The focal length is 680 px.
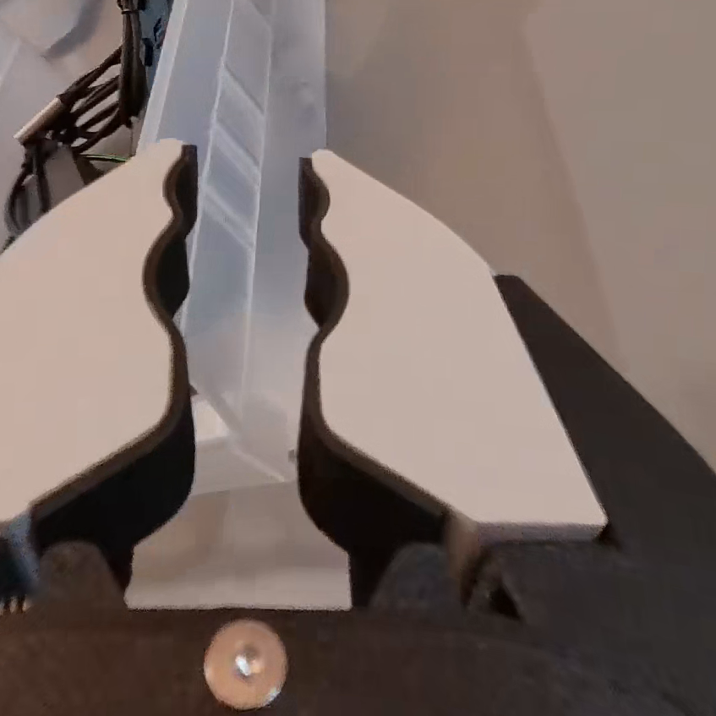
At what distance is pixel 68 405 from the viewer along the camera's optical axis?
7.4 centimetres

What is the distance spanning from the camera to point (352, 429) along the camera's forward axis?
77mm

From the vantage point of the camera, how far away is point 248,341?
0.555 feet

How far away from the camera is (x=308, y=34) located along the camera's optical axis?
0.27m

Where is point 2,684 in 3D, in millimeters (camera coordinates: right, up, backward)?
(-26, -23, -53)

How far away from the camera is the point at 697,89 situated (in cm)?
19.9

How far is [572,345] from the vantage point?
0.09 m

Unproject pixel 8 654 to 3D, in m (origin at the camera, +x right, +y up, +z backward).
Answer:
(-0.027, -0.021, -0.054)

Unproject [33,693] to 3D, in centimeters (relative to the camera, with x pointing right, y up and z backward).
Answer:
(-2.4, -2.3, -5.2)

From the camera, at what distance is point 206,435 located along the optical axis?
6.17 inches

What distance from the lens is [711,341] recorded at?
0.570 ft

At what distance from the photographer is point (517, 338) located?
0.293ft
